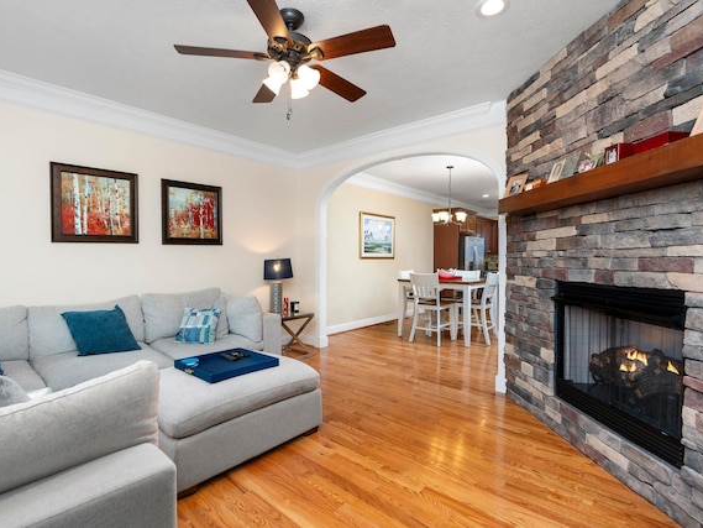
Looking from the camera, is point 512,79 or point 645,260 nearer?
point 645,260

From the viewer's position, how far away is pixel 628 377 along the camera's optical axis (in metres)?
2.17

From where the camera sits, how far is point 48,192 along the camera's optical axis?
3.13 meters

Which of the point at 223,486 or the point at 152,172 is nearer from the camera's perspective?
the point at 223,486

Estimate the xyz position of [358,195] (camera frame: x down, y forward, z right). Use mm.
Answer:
(-1135, 6226, 126)

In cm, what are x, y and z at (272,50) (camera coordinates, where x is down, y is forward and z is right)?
(-119, 207, -44)

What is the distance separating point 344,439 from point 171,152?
129 inches

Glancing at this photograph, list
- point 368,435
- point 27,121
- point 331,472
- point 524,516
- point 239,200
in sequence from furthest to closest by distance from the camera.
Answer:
point 239,200
point 27,121
point 368,435
point 331,472
point 524,516

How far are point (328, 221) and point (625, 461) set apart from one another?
4.46 metres

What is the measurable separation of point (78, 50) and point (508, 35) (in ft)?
9.33

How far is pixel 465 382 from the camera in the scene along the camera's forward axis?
142 inches

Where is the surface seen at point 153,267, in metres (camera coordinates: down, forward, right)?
(0.04, 3.77, -1.99)

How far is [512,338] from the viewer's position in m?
3.12

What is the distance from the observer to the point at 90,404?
3.48 feet

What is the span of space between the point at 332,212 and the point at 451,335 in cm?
256

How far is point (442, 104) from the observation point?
338 centimetres

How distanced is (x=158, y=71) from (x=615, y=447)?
12.7ft

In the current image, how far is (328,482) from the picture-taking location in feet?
6.65

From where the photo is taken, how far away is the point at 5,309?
2790 millimetres

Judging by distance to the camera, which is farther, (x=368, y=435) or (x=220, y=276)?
(x=220, y=276)

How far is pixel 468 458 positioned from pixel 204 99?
3.47 metres

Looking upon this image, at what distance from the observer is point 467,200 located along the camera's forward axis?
8674mm

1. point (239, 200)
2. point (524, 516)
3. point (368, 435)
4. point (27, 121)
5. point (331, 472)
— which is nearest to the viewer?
point (524, 516)
